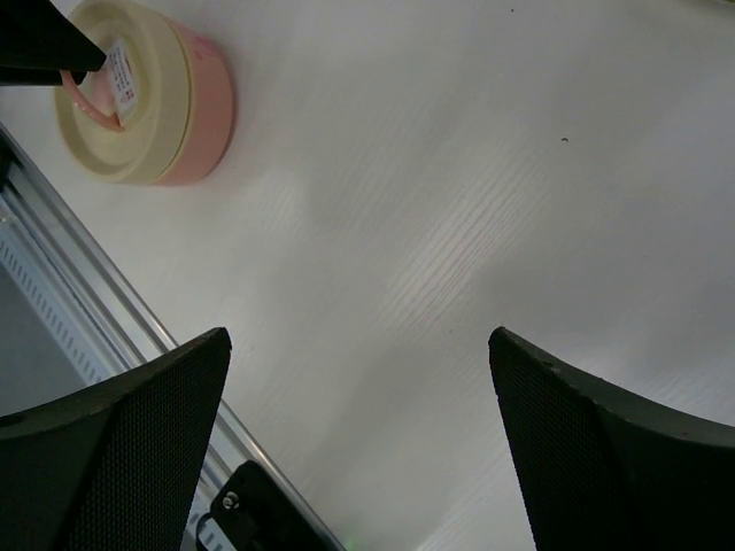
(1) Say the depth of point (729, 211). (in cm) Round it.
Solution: About 19 cm.
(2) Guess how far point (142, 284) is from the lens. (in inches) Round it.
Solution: About 15 in.
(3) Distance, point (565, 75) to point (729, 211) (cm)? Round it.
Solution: About 10 cm.
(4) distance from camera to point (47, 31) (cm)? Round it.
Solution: About 25 cm.
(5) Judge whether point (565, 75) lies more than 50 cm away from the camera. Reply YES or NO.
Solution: NO.
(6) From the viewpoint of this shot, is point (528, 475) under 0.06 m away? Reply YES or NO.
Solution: NO.
